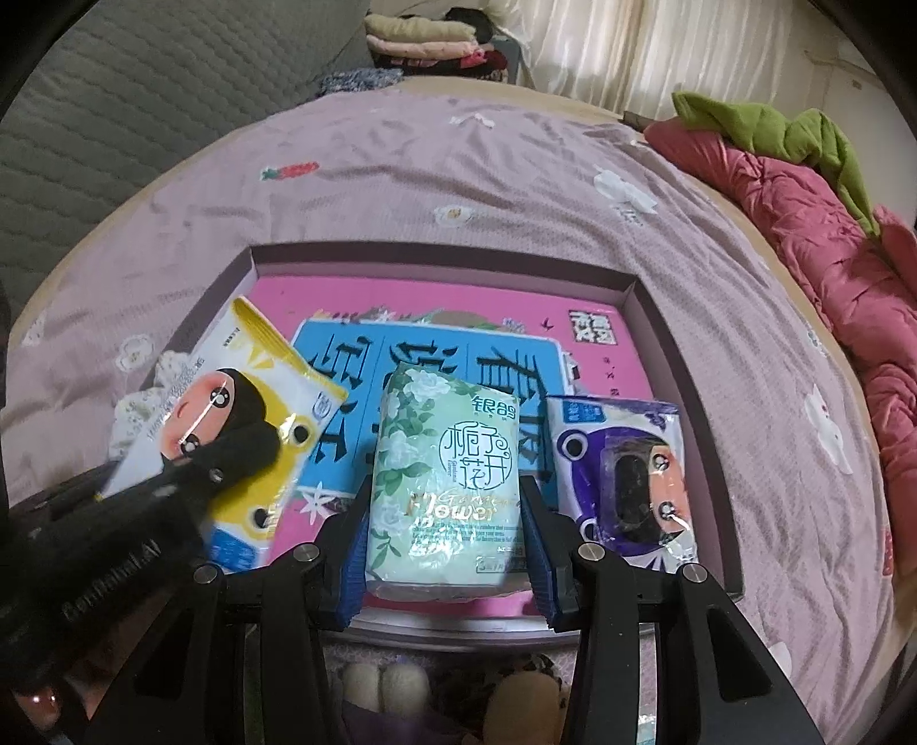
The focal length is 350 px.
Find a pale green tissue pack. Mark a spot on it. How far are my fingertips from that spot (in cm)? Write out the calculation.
Where the fingertips would meet: at (455, 490), depth ≈ 12.9 cm
Pale green tissue pack: at (444, 513), depth ≈ 9.6 cm
Ahead = object depth − fingertip depth = 9.6 − 12.9 = -3.3 cm
Right of the fingertips ≈ -0.3 cm
Down from the fingertips ≈ -0.2 cm
Straight-line distance = √(ahead² + right² + down²) = √((-3.3)² + (-0.3)² + (-0.2)²) = 3.3 cm
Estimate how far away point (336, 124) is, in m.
0.445
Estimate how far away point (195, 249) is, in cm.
25.1
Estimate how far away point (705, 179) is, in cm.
58.3
